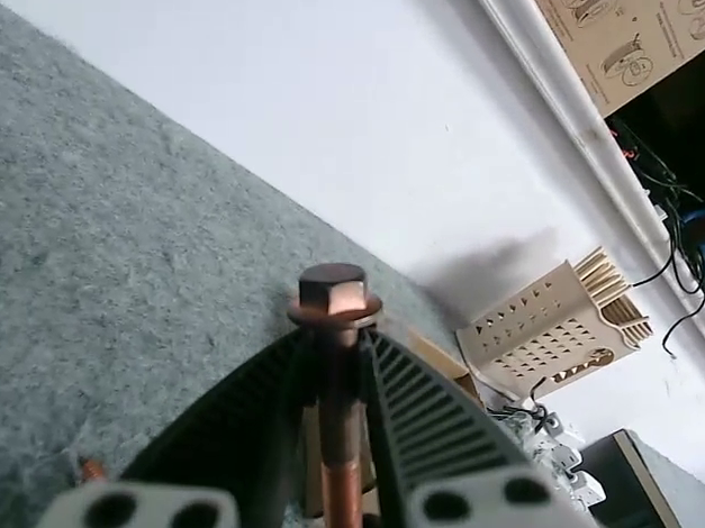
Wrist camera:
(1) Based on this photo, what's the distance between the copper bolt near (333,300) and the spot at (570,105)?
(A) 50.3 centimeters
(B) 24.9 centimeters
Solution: (A)
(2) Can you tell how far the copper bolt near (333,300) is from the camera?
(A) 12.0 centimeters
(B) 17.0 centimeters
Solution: (A)
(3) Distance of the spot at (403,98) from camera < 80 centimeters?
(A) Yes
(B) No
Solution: (A)
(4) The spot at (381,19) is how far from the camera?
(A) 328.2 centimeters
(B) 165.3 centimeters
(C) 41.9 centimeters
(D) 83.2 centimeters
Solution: (C)
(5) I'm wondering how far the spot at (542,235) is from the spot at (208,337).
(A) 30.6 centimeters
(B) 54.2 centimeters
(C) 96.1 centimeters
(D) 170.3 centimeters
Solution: (B)
